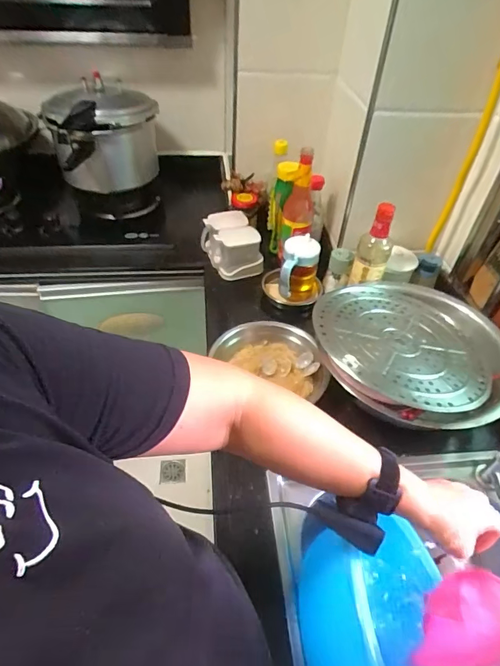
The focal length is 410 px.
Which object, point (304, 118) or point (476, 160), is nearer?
point (476, 160)

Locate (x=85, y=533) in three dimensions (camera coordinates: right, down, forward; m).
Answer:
(-0.085, 0.104, 0.214)

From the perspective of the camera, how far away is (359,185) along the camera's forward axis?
0.932 metres

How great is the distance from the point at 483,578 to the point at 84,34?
56.06 inches

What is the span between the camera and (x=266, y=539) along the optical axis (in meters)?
0.586

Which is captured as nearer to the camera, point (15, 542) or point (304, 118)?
point (15, 542)

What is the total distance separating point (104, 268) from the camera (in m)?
1.018

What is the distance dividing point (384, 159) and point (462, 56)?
49.3 centimetres

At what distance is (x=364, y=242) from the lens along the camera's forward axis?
0.826m

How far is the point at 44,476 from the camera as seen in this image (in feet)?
0.707

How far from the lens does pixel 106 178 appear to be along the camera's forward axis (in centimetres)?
105.0

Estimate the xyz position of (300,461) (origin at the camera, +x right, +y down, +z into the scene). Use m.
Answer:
(0.047, 0.121, 0.389)

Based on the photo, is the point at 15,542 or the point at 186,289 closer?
the point at 15,542

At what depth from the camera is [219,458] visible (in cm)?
64.8

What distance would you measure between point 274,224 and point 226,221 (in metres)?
0.126

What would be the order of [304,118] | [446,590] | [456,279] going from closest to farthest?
[446,590] < [456,279] < [304,118]

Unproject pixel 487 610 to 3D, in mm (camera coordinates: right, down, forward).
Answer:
(255, 299, 443)

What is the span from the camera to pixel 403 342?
723 millimetres

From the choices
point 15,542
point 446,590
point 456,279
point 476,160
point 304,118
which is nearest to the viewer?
point 15,542

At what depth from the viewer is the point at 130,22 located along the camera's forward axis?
106.8cm

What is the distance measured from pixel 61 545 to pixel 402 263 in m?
0.850

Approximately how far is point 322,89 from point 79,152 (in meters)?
0.582

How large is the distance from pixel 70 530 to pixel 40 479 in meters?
0.030
